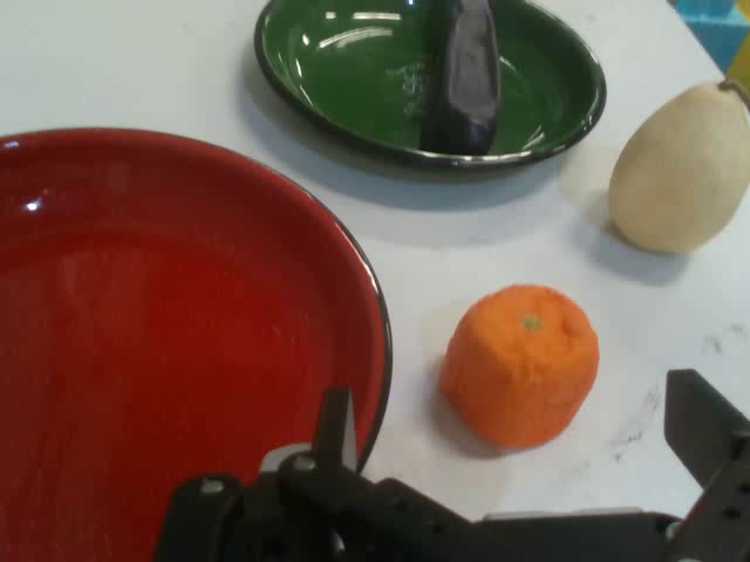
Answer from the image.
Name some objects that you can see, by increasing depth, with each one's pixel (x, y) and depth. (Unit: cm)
1. orange fruit: [519, 365]; 27.8 cm
2. red plate: [174, 309]; 32.2 cm
3. beige pear: [684, 173]; 35.5 cm
4. green plate: [361, 70]; 47.9 cm

